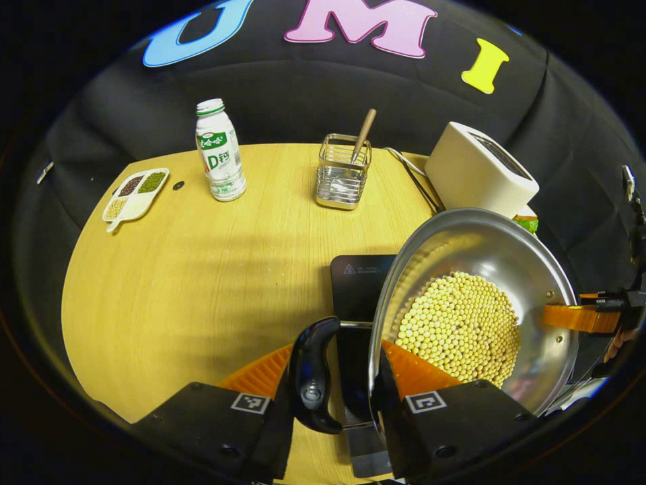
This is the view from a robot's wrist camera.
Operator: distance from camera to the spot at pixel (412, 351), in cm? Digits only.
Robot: 15.2
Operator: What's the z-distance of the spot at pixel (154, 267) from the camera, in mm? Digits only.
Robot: 258
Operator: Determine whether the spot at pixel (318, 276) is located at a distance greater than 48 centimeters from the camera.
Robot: No
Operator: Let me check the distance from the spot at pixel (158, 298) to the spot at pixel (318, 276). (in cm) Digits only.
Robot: 23.7
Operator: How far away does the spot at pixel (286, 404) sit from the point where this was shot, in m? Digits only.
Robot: 0.065
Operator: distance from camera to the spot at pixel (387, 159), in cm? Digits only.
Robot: 47.4
